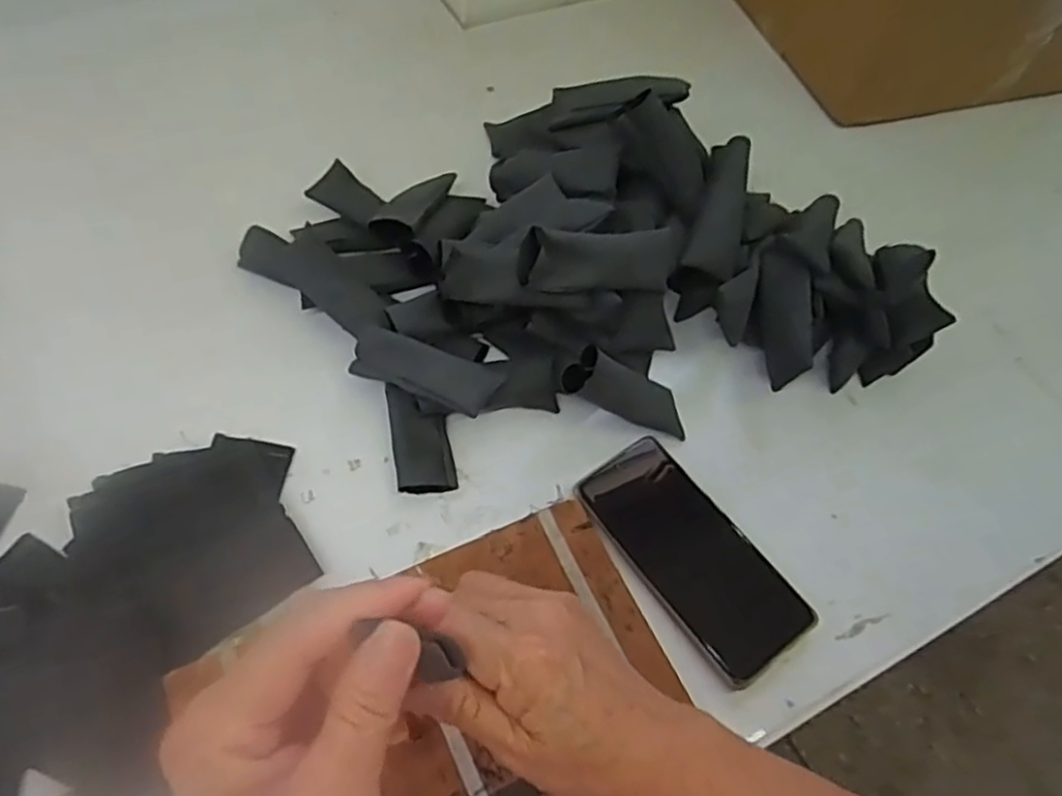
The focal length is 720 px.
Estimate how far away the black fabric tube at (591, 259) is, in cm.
48.7
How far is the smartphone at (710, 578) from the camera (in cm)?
47.3
